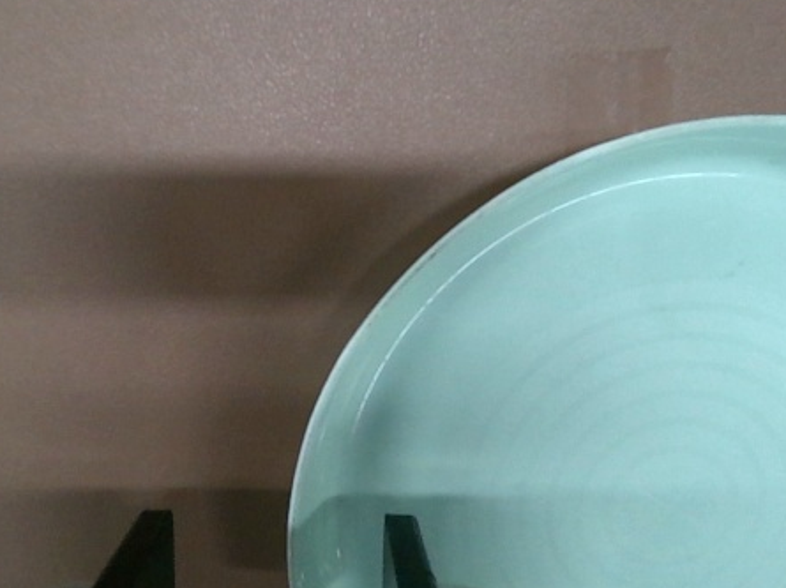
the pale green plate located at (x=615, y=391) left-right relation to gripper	Right.
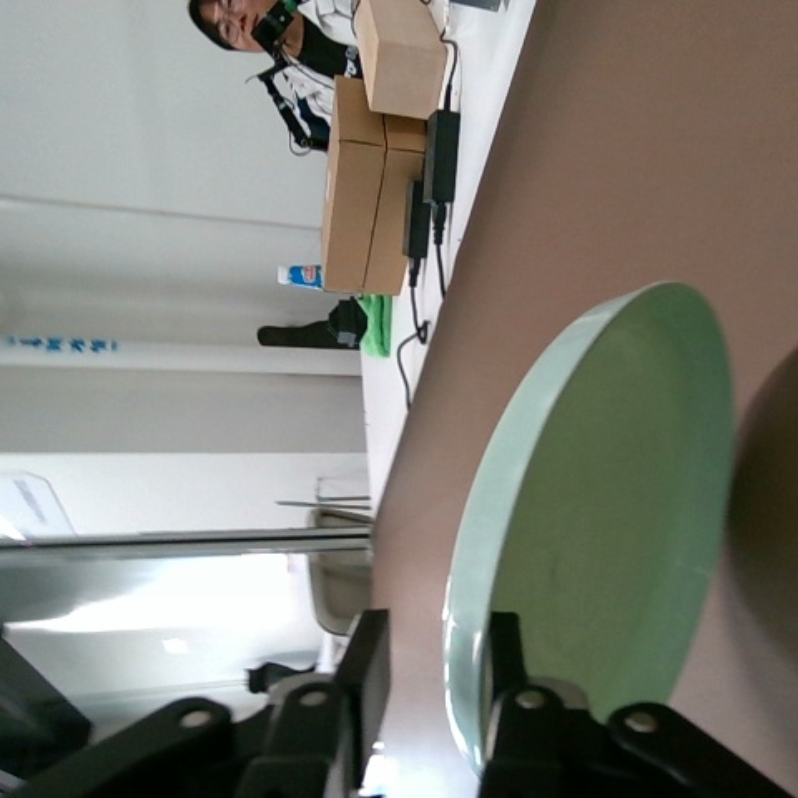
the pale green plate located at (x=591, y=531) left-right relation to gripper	Right.
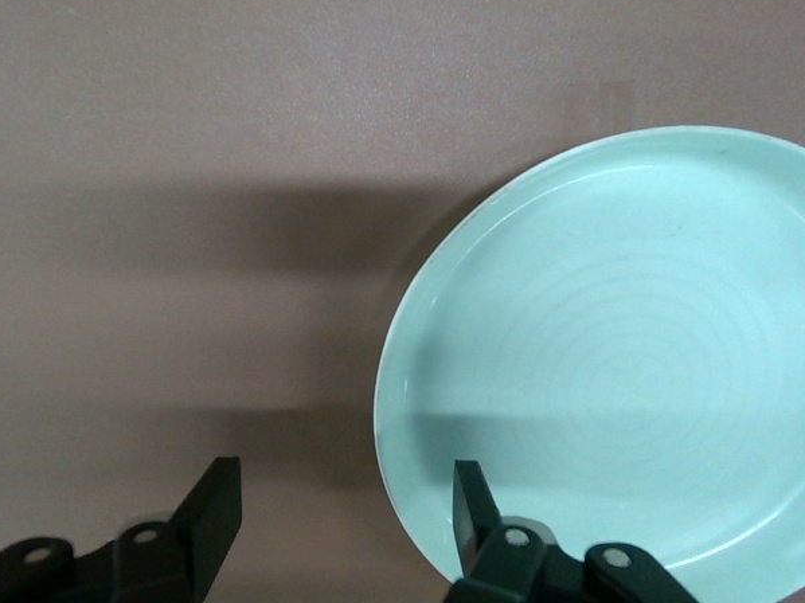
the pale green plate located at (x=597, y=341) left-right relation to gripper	Right.
